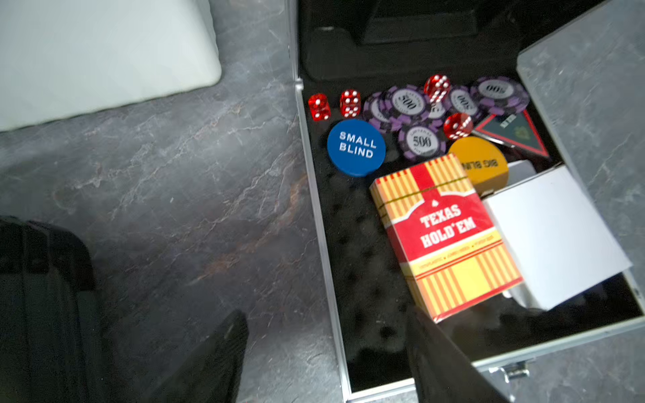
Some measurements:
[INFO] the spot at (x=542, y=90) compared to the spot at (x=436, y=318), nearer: the spot at (x=436, y=318)
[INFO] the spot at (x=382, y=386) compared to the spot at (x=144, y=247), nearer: the spot at (x=382, y=386)
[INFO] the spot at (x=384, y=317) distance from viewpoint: 15.8 cm
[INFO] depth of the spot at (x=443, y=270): 14.5 cm
